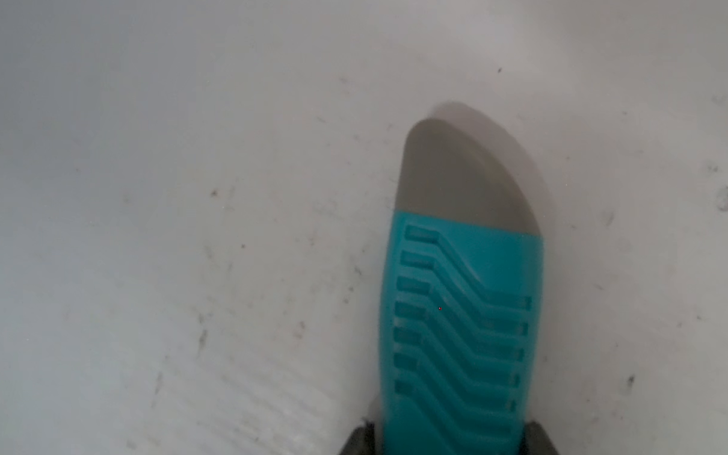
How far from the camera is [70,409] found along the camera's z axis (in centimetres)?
10.7

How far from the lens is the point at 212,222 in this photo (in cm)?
10.1

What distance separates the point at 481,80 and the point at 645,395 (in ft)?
0.26

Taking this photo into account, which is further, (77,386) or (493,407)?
(77,386)

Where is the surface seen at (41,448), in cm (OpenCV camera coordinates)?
(-7.0, 4.6, 10.9)

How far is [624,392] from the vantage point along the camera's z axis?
0.279 feet

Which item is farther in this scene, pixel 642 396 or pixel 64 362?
pixel 64 362

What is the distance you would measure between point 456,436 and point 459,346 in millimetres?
16

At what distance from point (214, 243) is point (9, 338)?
4.9 centimetres

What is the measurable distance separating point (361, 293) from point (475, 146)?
4.1 centimetres

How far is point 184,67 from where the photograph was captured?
0.333ft

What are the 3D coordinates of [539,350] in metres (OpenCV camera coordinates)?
(0.041, 0.027, 0.089)

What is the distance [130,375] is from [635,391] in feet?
0.38

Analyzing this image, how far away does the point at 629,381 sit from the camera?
0.279 ft

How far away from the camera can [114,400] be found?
106 millimetres

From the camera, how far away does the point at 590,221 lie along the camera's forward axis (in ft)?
0.28

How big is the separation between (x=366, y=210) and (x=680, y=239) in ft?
0.24

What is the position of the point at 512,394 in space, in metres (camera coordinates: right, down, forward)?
(0.029, 0.030, 0.075)

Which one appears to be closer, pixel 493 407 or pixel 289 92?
pixel 493 407

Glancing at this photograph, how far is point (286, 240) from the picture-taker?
9.8 cm

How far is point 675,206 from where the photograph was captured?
0.269 ft
